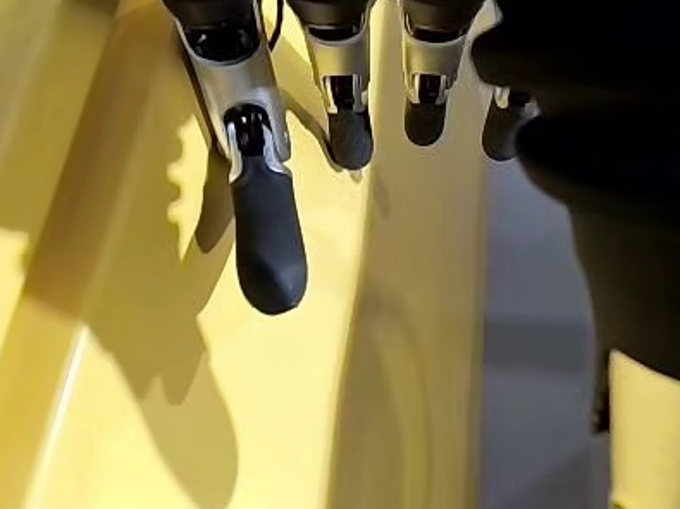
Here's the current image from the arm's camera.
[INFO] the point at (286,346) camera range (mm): 147
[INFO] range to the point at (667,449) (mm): 61
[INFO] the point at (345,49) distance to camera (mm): 141
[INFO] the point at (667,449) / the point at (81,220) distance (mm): 92
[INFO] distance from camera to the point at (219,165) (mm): 123
